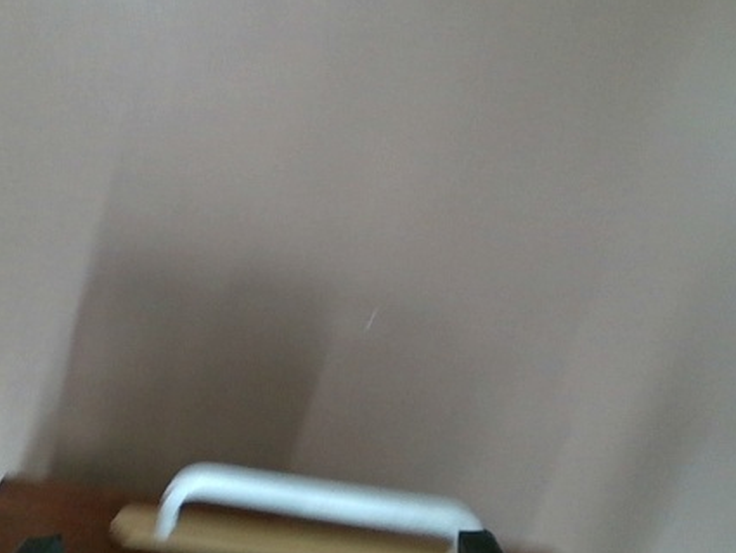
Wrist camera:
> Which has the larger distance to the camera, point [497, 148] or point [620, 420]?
Point [620, 420].
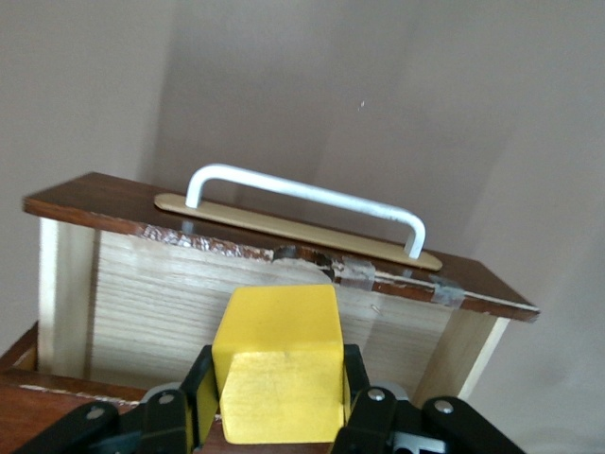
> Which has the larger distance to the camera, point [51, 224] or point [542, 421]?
Point [542, 421].
